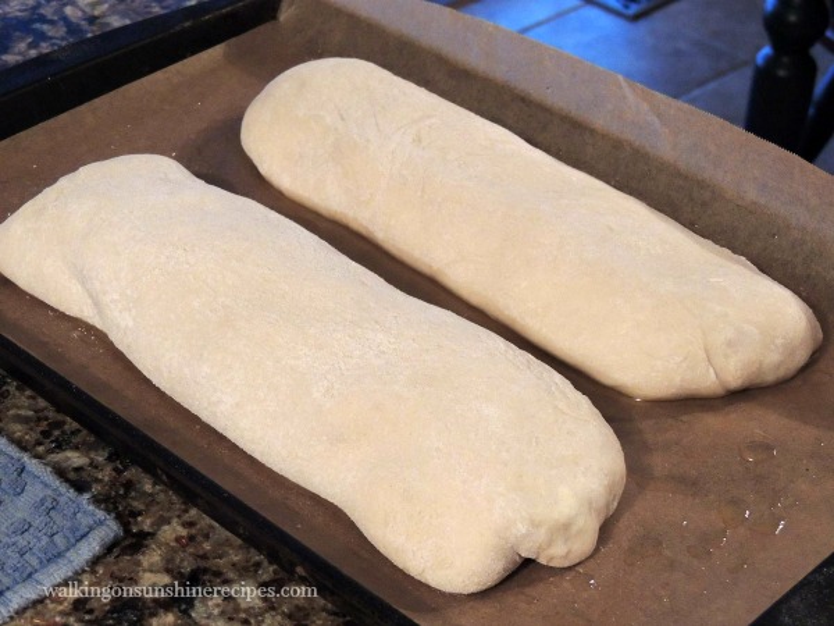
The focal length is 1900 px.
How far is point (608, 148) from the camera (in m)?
0.980
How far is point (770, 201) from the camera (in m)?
0.930
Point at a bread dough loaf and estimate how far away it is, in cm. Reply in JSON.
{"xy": [526, 234], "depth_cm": 90.8}
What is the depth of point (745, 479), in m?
0.843
